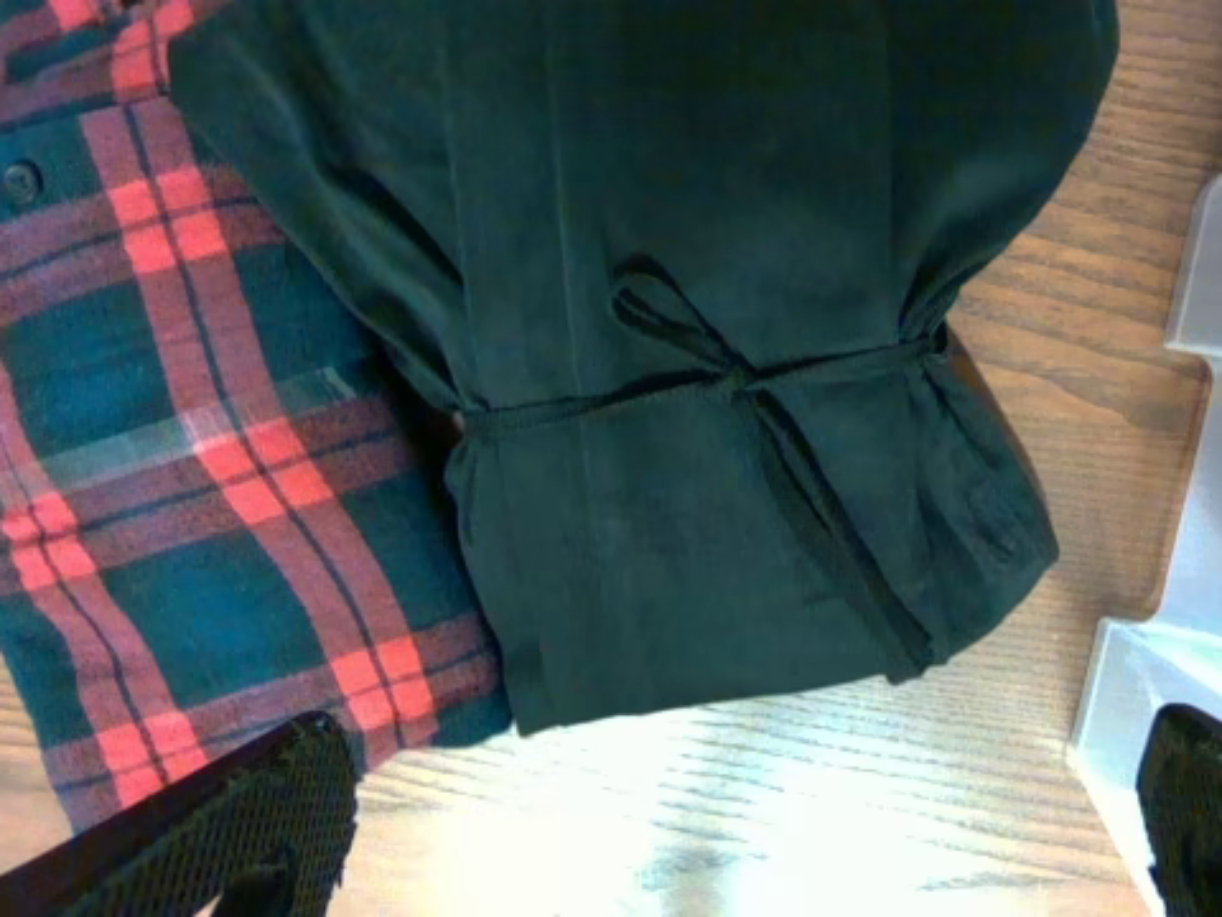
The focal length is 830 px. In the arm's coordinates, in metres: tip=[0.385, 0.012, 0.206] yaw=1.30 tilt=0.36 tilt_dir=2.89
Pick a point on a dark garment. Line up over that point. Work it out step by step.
Dark garment: at (653, 205)
Where the gripper would land: (728, 516)
Gap right in the image: about -0.024 m
Gap up in the image: about 0.095 m
Image right, in the arm's axes = (cos(yaw), sin(yaw)) = (cos(1.30), sin(1.30)) = (0.267, 0.964)
Image up, in the arm's axes = (-sin(yaw), cos(yaw)) = (-0.964, 0.267)
Move = gap right * image right + gap up * image up = -0.024 * (0.267, 0.964) + 0.095 * (-0.964, 0.267) = (-0.098, 0.002) m
Goal = tip + move = (0.385, 0.012) + (-0.098, 0.002) = (0.287, 0.014) m
Length of the move = sqrt((-0.098)^2 + 0.002^2) = 0.098 m
Lined up before moving (within 0.02 m)? 0.098 >= 0.02, so no
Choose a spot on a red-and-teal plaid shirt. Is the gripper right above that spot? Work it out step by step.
Red-and-teal plaid shirt: at (159, 408)
Where the gripper would land: (728, 516)
Gap right in the image: about -0.173 m
Gap up in the image: about 0.034 m
Image right, in the arm's axes = (cos(yaw), sin(yaw)) = (cos(1.30), sin(1.30)) = (0.267, 0.964)
Image up, in the arm's axes = (-sin(yaw), cos(yaw)) = (-0.964, 0.267)
Move = gap right * image right + gap up * image up = -0.173 * (0.267, 0.964) + 0.034 * (-0.964, 0.267) = (-0.079, -0.158) m
Goal = tip + move = (0.385, 0.012) + (-0.079, -0.158) = (0.306, -0.146) m
Length of the move = sqrt((-0.079)^2 + (-0.158)^2) = 0.177 m
Lined up (within 0.02 m)? 0.177 >= 0.02, so no
